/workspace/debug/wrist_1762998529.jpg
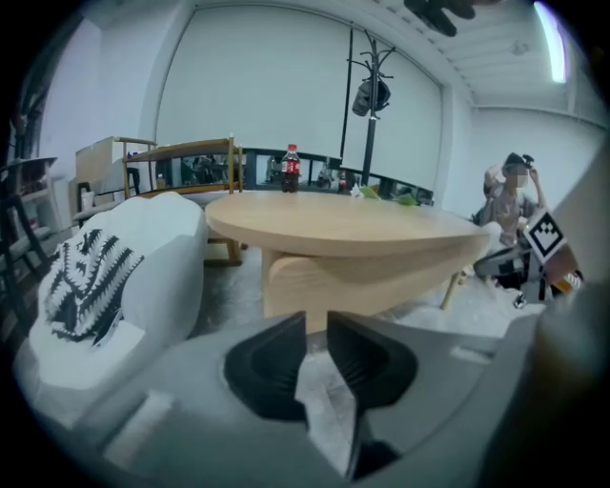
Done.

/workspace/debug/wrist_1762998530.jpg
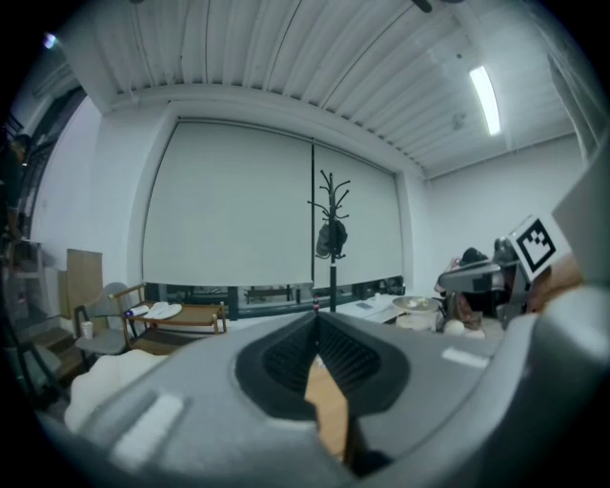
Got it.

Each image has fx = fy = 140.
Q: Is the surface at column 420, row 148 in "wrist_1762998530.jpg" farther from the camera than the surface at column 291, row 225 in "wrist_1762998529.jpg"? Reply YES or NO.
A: YES
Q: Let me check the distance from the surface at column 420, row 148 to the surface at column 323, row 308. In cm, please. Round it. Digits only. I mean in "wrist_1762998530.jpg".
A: 315
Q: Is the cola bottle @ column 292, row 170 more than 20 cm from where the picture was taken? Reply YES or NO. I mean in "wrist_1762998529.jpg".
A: YES
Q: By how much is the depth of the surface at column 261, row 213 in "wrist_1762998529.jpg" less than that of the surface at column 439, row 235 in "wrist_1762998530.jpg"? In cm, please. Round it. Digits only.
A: 247
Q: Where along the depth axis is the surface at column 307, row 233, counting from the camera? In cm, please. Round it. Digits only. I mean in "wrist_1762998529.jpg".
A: 12
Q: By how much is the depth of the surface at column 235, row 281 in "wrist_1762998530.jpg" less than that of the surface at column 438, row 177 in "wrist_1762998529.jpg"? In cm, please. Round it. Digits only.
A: 58
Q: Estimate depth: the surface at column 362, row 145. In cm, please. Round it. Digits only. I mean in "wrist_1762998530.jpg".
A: 186
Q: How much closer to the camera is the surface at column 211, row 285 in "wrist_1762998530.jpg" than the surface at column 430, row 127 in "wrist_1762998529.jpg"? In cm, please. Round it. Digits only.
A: 33
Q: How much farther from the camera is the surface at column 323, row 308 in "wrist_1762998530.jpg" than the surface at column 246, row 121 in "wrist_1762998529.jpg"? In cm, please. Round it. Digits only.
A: 74
